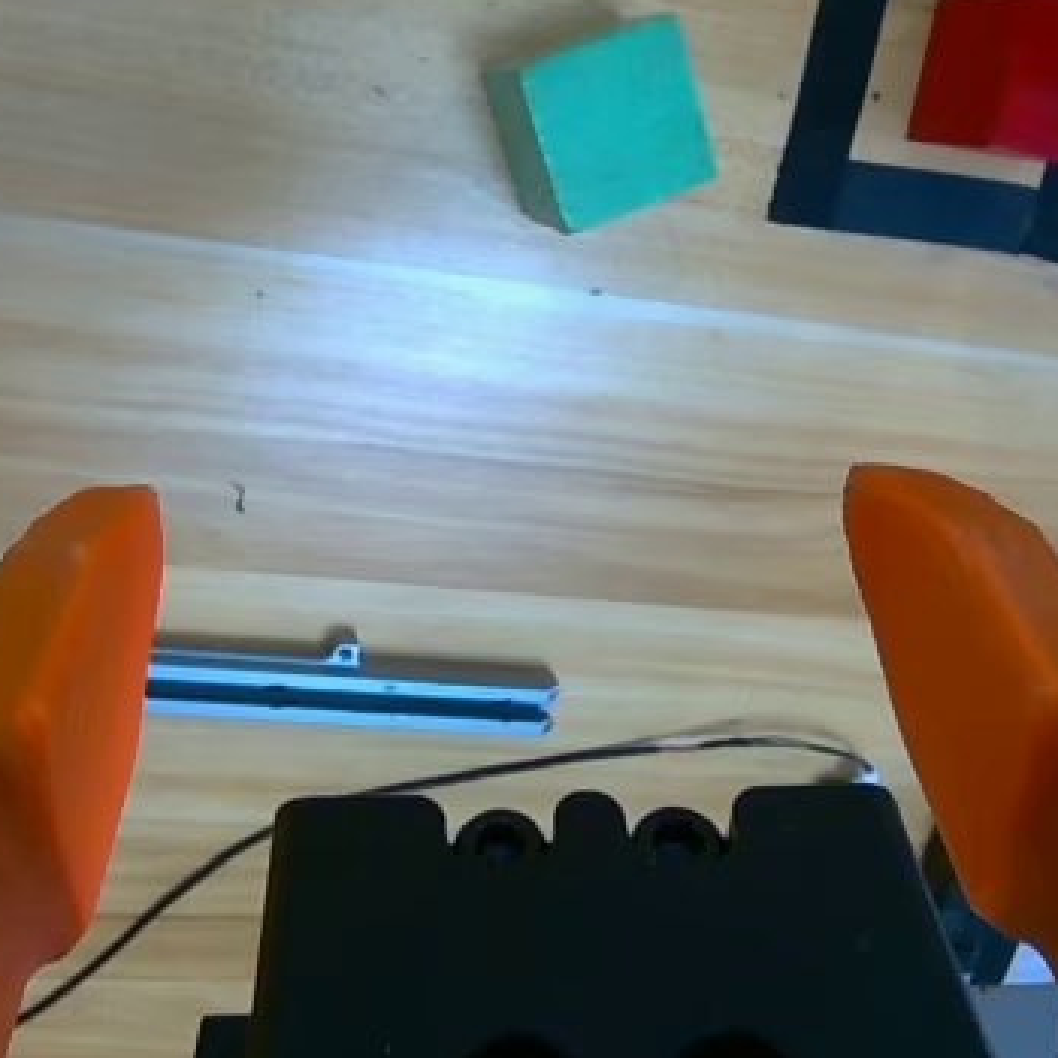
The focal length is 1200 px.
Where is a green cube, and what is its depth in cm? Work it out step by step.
Pixel: (606, 122)
Endpoints: (576, 39), (632, 209)
Span in pixels = √((632 - 576)² + (209 - 39)²) = 179 px
Physical span ≈ 4.1 cm
Depth = focal length × physical span / span in pixels = 1200 × 4.1 / 179 = 27.5 cm
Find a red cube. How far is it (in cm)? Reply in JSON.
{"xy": [1005, 64], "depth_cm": 28.8}
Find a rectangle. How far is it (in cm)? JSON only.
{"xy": [832, 55], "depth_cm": 32.3}
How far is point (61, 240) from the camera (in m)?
0.302
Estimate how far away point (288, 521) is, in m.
0.336
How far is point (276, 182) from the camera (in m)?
0.307
